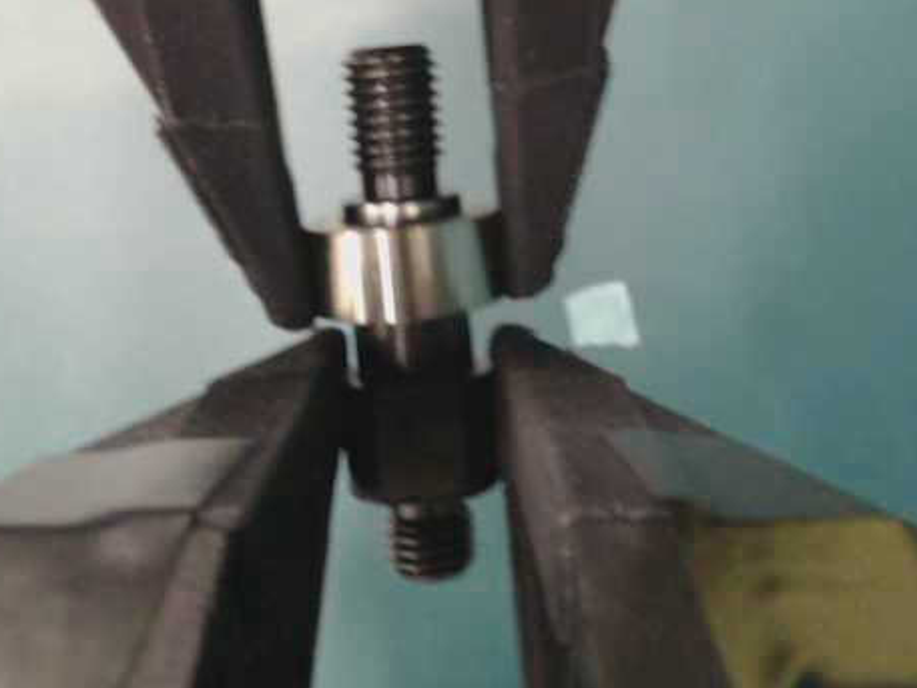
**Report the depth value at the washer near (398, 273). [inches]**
6 in

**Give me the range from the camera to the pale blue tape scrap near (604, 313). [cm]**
24 cm

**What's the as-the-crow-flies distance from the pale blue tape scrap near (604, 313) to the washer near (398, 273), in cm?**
11 cm

